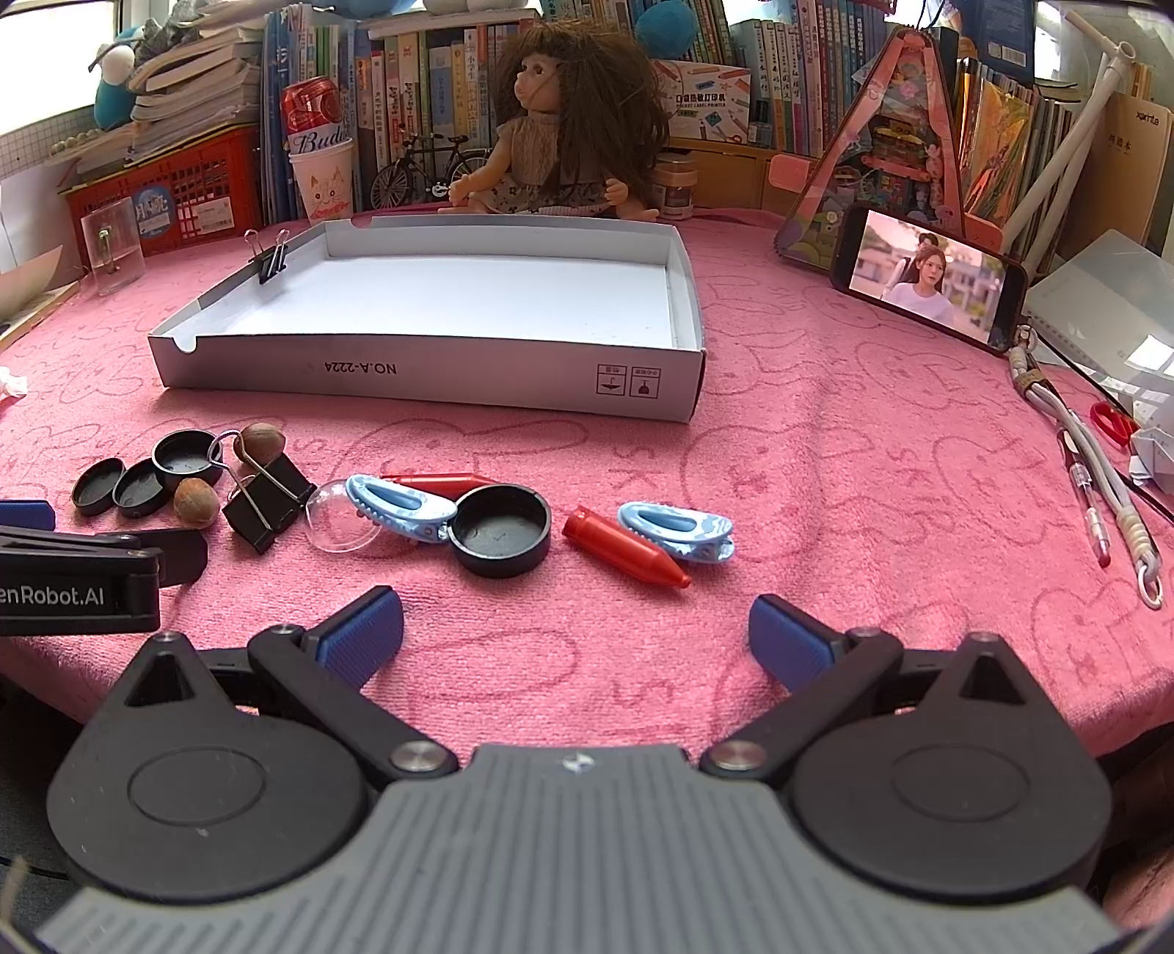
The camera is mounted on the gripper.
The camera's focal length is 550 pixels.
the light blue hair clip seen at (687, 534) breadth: 1.6 cm
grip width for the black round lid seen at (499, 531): 3.3 cm
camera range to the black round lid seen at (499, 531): 18.1 cm
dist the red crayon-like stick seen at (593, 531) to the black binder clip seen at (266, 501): 11.8 cm
